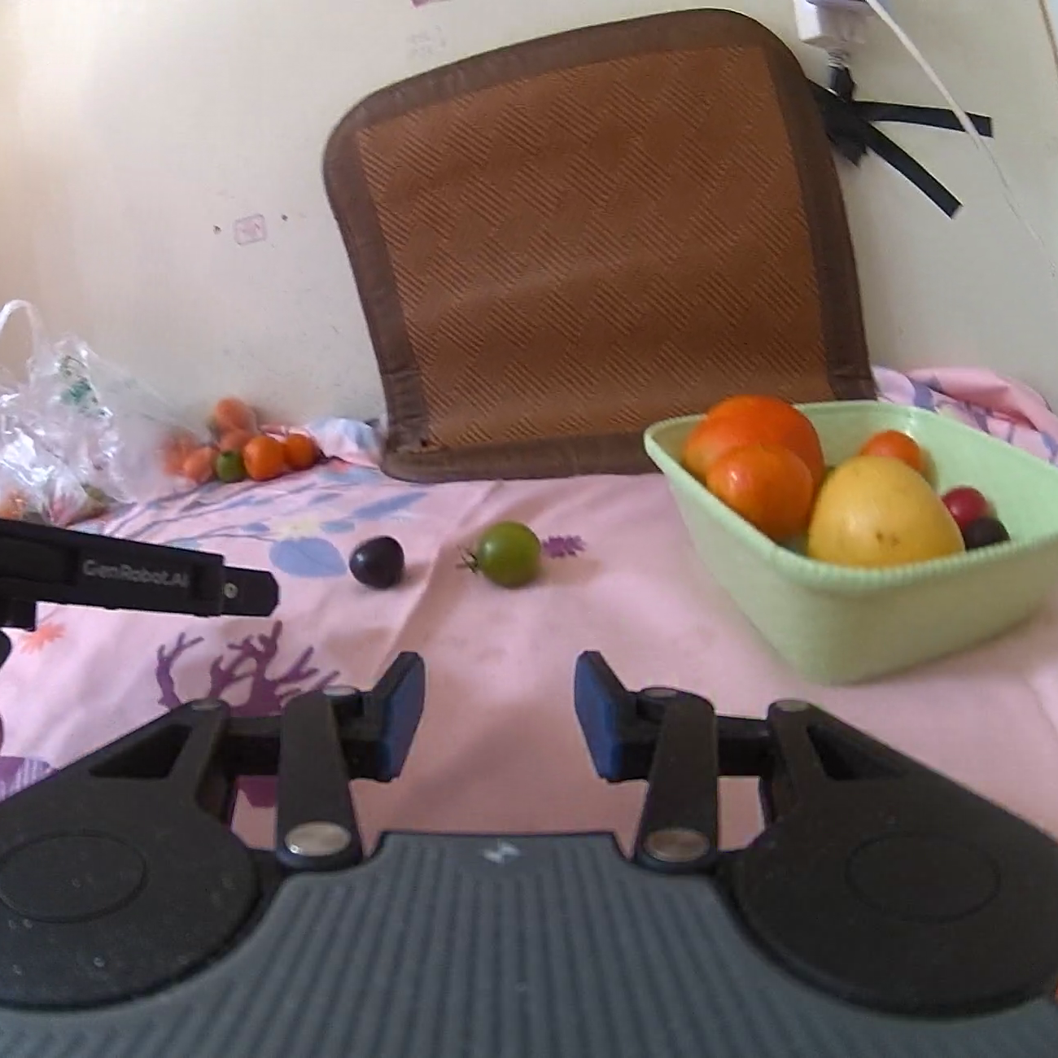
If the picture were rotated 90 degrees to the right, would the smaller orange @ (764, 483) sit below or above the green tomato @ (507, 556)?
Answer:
below
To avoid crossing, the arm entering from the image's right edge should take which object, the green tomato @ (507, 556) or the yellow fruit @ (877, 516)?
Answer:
the yellow fruit
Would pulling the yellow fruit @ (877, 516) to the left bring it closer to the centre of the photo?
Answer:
yes
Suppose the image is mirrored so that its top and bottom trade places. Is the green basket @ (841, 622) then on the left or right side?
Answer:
right
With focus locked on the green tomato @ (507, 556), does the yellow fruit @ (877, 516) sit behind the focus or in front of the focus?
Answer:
in front of the focus
